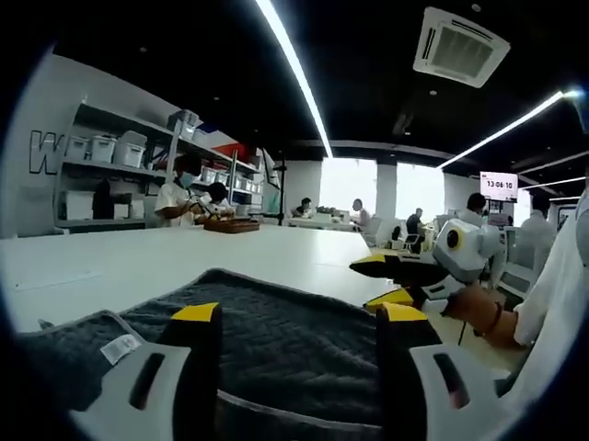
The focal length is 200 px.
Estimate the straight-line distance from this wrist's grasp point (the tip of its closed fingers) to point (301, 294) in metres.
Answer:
0.202

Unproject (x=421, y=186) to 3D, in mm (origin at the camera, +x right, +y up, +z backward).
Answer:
(3971, 1085, -5232)

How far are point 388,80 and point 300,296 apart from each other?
3.158 m

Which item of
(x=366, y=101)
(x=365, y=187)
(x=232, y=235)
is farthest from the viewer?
(x=365, y=187)

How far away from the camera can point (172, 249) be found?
1.846 feet

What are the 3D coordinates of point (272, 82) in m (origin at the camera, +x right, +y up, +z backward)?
(-0.383, 2.134, -2.443)

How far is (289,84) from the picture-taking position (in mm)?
2521

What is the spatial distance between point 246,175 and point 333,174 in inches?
106.84

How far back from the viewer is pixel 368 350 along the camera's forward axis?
177mm

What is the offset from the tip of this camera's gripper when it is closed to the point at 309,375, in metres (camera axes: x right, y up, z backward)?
(0.014, -0.098, -0.018)

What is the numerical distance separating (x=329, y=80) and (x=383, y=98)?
3.292 feet

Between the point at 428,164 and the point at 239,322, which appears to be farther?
the point at 428,164

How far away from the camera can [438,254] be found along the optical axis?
0.706 ft

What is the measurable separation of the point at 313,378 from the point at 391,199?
611.6 centimetres

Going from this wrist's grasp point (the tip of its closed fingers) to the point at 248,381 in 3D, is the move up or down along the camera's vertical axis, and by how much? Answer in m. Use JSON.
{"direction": "down", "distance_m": 0.096}

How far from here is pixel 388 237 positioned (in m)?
5.476

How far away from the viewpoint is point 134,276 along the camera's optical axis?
0.956ft

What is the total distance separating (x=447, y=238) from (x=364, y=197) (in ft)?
19.119

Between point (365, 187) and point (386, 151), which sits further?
point (365, 187)

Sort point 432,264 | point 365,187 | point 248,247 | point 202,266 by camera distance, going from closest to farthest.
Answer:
point 432,264
point 202,266
point 248,247
point 365,187

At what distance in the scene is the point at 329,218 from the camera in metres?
3.349

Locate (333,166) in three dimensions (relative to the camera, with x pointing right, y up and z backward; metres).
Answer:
(1.131, 1.677, -5.896)

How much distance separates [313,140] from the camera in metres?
5.015

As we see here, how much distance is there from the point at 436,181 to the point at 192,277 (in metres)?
6.868

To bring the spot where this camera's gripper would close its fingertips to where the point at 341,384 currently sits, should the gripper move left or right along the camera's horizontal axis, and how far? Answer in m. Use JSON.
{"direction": "right", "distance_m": 0.043}

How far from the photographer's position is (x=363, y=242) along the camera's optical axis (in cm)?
111.4

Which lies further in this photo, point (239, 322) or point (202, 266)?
point (202, 266)
